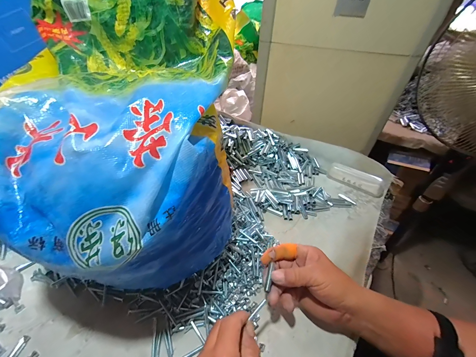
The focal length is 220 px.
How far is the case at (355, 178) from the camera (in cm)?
60.8
